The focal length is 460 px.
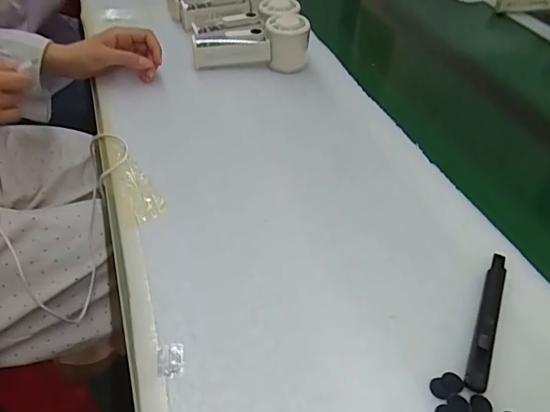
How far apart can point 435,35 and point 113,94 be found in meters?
0.733

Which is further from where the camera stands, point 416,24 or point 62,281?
point 416,24

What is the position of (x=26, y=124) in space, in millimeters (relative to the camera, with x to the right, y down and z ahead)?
(-362, -118, 666)

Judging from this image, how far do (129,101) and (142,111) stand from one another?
2.3 centimetres

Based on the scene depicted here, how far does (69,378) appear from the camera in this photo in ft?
2.703

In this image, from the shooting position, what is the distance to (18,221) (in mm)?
520

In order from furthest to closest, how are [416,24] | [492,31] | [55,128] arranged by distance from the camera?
[416,24] → [492,31] → [55,128]

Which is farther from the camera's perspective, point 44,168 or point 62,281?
point 44,168

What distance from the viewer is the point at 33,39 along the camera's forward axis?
52.4 cm

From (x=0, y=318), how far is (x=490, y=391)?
0.500 metres

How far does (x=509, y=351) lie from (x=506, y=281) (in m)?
0.063

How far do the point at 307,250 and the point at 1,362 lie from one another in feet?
1.416

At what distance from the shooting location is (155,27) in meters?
0.629

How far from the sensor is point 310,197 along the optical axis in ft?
2.228

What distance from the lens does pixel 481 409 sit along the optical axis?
1.024ft

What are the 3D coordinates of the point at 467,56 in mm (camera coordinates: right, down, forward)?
(419, -326, 1014)

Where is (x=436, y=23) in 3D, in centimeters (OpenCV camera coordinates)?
(34.2, -38.7, 98.7)

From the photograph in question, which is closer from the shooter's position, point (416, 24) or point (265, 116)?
point (265, 116)

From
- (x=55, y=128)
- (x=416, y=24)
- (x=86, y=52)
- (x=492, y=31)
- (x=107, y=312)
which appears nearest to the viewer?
(x=86, y=52)

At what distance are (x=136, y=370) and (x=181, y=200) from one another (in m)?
0.448

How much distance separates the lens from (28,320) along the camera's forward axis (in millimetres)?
542

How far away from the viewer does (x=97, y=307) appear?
0.599 metres

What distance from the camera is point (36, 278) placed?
0.527 m
